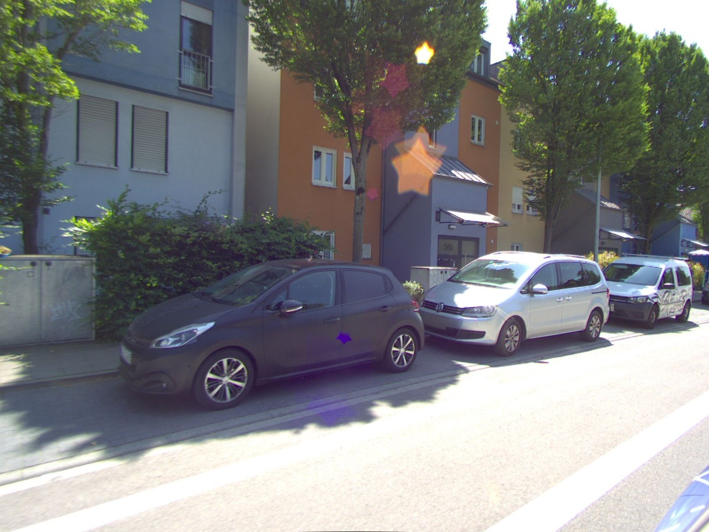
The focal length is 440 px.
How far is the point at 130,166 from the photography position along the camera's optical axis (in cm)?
1063

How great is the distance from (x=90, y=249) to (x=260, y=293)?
12.7 ft

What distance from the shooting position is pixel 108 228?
269 inches

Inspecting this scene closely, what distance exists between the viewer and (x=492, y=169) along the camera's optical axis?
65.6 ft

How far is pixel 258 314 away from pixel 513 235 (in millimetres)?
18795

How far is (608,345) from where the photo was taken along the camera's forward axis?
865 cm

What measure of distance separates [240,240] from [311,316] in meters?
3.28

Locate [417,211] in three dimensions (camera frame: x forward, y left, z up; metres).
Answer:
(14.84, -2.14, 1.78)

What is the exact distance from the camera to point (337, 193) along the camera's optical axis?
49.5 ft

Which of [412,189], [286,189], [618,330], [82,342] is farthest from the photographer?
[412,189]

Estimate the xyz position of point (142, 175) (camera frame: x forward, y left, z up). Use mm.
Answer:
(10800, 5205, 2134)

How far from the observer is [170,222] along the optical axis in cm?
695

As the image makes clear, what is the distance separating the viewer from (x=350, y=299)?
5.51 metres

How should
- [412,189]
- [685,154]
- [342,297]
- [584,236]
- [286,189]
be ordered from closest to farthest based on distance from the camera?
[342,297]
[286,189]
[412,189]
[584,236]
[685,154]

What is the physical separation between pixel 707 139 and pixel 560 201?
9912 mm

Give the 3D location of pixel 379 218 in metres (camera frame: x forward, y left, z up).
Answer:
(16.18, -0.91, 1.69)

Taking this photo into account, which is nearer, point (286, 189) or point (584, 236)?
point (286, 189)

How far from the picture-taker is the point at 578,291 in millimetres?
8476

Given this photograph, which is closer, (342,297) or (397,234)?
(342,297)

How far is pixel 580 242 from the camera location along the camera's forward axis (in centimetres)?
2158

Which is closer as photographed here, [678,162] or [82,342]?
[82,342]

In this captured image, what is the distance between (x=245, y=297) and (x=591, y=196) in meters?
20.9

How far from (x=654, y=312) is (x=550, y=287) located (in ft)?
18.6
